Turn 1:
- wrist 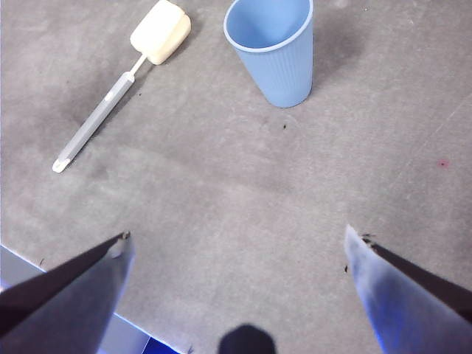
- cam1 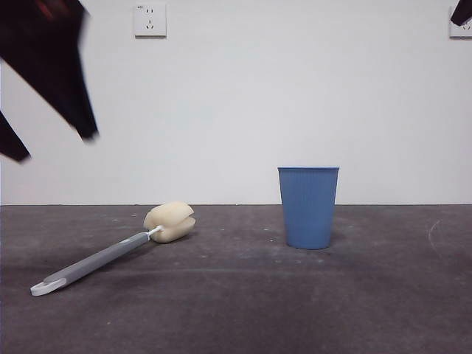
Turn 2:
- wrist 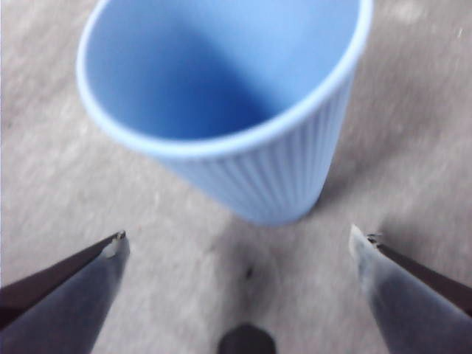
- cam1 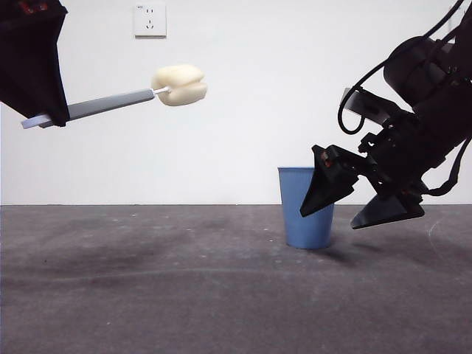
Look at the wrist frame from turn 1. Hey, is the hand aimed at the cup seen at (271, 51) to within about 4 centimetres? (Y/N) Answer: N.
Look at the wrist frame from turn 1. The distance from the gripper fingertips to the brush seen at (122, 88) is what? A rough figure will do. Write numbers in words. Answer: Forty centimetres.
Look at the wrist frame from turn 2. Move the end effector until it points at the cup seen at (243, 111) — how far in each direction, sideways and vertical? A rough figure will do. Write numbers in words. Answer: Right zero centimetres, then up four centimetres.
